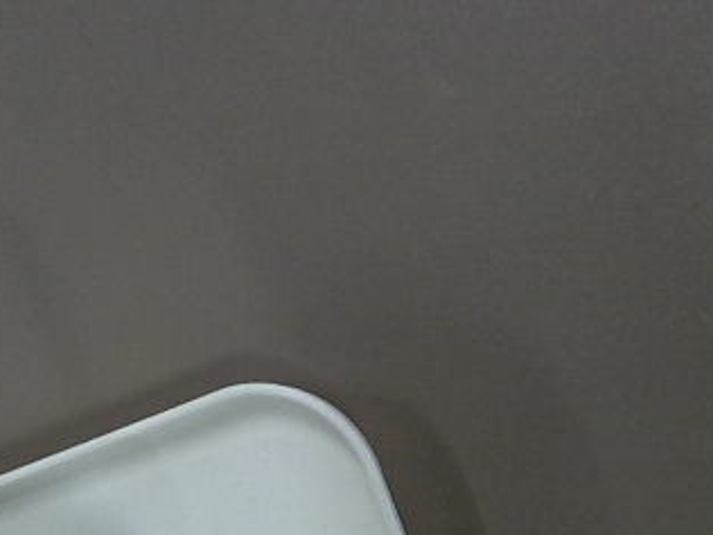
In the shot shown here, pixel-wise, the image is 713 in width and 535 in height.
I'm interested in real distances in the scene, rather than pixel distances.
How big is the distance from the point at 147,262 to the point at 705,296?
0.491 ft

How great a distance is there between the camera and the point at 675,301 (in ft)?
0.852

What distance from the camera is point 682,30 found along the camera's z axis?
257 millimetres

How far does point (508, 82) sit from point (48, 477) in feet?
0.575

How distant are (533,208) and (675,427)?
64 millimetres

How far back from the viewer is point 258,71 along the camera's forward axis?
0.286 m

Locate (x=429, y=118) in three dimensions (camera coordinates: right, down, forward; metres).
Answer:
(0.019, -0.038, 0.274)

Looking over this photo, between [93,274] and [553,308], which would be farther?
[93,274]

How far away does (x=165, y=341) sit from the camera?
297mm

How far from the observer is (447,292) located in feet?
0.901

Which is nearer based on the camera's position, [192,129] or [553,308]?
[553,308]

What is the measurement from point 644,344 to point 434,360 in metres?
0.052

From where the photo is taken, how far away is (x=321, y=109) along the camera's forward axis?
282 mm

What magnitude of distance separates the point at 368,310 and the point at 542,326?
0.046 metres

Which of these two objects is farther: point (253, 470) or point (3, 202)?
point (3, 202)

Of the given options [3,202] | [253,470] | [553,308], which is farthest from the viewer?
[3,202]

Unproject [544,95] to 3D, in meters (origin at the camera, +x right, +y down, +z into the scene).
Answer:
(0.047, -0.042, 0.266)

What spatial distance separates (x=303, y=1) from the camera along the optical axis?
0.282 meters

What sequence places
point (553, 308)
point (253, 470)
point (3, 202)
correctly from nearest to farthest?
point (553, 308) < point (253, 470) < point (3, 202)

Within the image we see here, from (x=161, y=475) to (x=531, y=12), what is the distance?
16.2cm

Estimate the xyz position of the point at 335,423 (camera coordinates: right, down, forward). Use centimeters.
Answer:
(-0.6, 4.1, 27.5)

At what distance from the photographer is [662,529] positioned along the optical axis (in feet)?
0.862

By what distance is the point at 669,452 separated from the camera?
0.858ft
